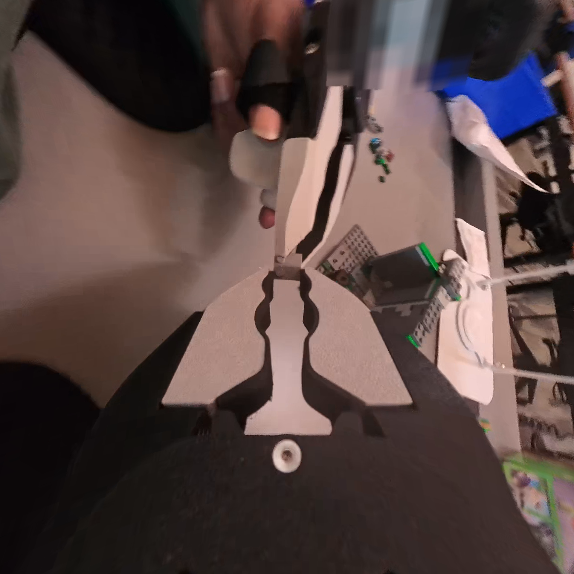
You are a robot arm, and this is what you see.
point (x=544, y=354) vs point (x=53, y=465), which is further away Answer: point (x=544, y=354)
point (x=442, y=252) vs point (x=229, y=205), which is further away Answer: point (x=442, y=252)
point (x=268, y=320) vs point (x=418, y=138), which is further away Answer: point (x=418, y=138)
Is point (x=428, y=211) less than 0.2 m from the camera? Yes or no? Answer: no
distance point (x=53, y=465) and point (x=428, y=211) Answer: approximately 0.506 m
